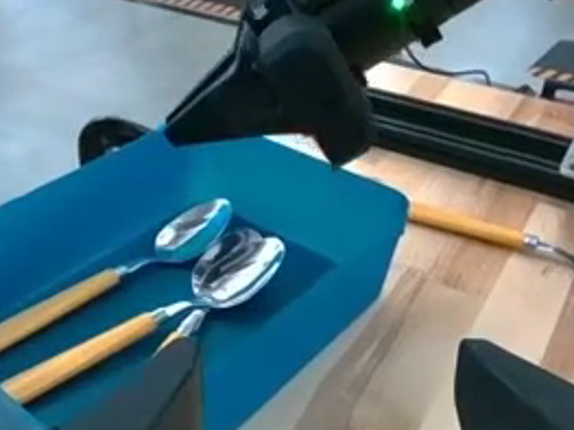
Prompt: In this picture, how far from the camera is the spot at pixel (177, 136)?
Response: 37.4 centimeters

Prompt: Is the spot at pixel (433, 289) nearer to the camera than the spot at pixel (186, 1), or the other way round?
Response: the spot at pixel (433, 289)

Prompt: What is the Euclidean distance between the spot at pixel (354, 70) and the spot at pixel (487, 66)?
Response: 283.3 centimeters

